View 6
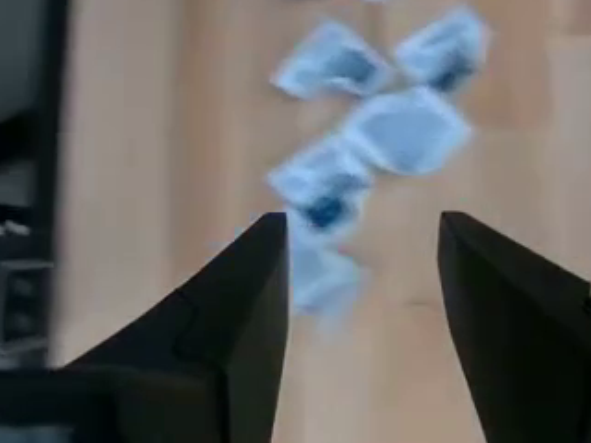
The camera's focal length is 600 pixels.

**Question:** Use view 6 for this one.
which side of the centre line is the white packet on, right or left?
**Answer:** right

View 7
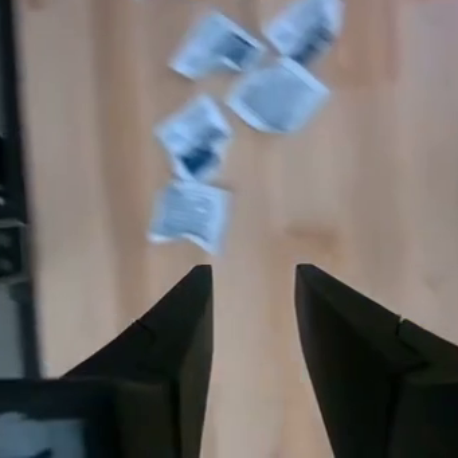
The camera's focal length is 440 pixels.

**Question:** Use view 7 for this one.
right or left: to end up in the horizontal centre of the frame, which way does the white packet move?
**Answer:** left

